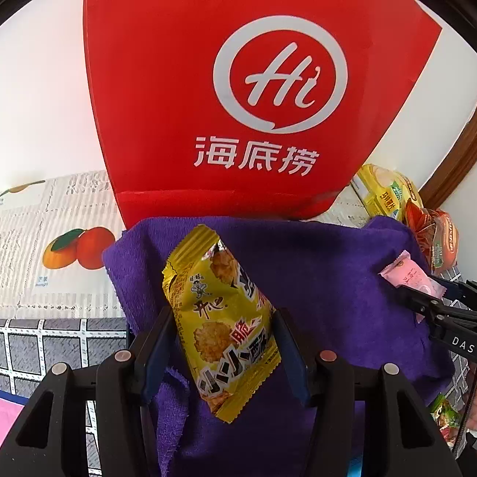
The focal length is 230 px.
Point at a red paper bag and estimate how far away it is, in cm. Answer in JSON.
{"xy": [241, 108], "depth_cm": 11.6}
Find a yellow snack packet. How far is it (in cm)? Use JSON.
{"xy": [221, 312], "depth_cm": 9.4}
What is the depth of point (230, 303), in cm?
9.5
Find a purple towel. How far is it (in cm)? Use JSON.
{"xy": [313, 269], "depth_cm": 20.6}
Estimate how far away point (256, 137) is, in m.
0.138
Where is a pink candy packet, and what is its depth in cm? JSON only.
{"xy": [403, 270], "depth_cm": 16.6}
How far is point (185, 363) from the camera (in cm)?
14.5
